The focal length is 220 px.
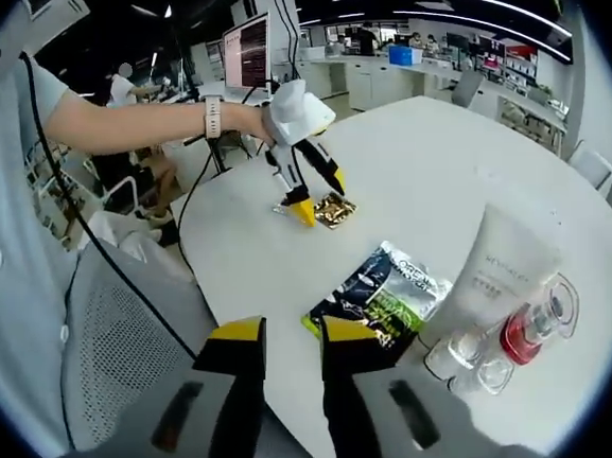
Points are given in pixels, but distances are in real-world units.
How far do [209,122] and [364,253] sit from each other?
0.921ft

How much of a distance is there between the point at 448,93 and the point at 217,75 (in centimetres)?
486.7

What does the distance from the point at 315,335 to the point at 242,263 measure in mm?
152

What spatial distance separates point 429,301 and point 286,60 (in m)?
4.237

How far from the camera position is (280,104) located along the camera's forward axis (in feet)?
0.755

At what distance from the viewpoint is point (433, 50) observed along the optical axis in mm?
3200

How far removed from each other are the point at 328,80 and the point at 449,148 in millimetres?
3545

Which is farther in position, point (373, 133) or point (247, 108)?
point (373, 133)

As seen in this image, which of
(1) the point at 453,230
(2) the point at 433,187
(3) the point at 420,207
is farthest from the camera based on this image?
(2) the point at 433,187

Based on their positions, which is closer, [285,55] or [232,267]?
[232,267]

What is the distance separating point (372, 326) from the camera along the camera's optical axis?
0.226 meters

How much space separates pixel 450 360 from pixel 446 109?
0.973m

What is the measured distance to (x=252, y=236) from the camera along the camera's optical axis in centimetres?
35.2

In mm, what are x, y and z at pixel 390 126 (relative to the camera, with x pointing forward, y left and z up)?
(594, -262, 307)

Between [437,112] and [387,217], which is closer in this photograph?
[387,217]

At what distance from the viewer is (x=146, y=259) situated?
2.417 ft

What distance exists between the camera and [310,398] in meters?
0.181

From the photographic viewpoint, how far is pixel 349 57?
2709mm

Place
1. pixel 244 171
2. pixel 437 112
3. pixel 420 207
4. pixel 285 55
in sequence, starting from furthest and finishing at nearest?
pixel 285 55 → pixel 437 112 → pixel 244 171 → pixel 420 207

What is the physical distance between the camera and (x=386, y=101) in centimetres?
234.8

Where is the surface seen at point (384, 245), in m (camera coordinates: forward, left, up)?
(0.302, -0.111, -0.024)

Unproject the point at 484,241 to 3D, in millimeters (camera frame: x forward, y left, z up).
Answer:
(90, -94, -8)

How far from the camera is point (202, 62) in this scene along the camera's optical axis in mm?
3746
